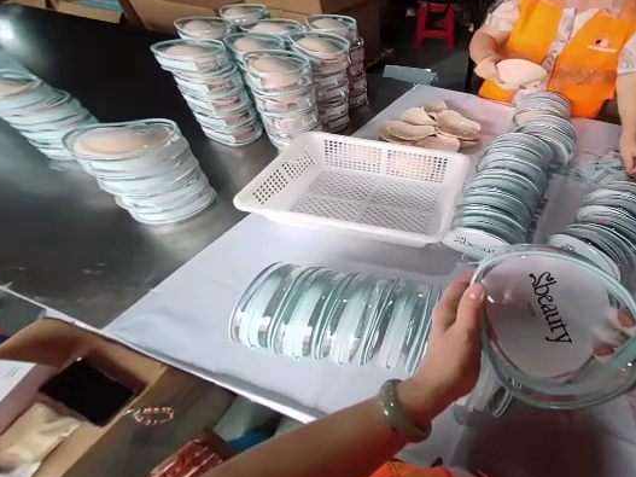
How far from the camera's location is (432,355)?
1.149ft

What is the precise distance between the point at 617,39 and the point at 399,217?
80.5 cm

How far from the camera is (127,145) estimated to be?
79.1 centimetres

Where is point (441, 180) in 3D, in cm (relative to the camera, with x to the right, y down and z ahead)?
(28.9, -17.4, 88.2)

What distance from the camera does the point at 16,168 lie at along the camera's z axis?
135.9 cm

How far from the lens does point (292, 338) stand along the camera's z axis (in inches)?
24.98

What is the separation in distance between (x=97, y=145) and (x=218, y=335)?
1.592ft

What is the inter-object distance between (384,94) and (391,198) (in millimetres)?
706

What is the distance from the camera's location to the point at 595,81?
32.06 inches

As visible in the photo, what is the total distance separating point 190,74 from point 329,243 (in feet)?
2.054

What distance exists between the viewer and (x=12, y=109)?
3.521ft

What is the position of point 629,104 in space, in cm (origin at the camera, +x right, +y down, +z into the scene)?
(75.4, -41.9, 71.6)

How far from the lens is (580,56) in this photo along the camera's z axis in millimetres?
760

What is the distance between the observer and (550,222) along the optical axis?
745mm

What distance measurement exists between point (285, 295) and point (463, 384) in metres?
0.341

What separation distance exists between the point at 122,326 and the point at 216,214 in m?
0.321

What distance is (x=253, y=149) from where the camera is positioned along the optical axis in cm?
120.8

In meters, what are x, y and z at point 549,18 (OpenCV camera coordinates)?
(0.573, -0.745, 0.745)
